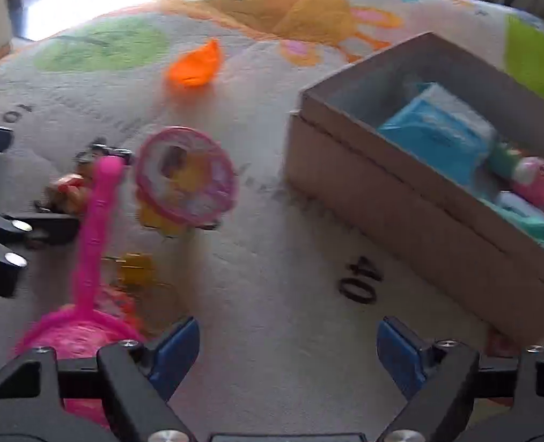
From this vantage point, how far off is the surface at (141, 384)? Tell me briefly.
Somewhere near 2.9 inches.
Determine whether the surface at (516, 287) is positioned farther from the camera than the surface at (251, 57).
Nope
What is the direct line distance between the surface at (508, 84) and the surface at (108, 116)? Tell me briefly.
13.5 inches
